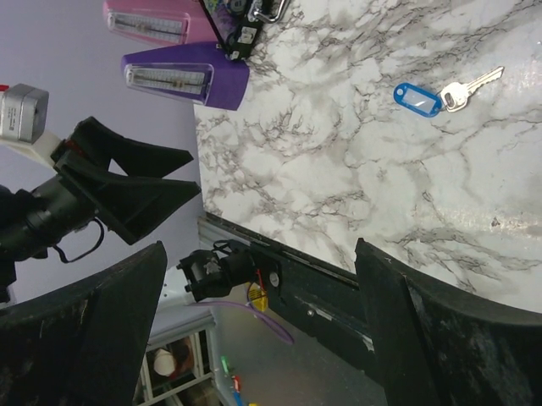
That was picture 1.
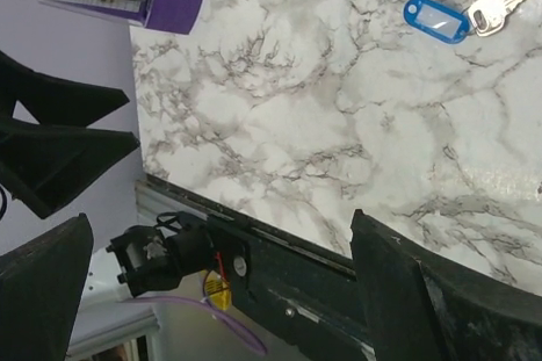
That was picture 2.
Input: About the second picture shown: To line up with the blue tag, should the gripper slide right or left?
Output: right
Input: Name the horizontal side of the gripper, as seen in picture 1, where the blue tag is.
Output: right
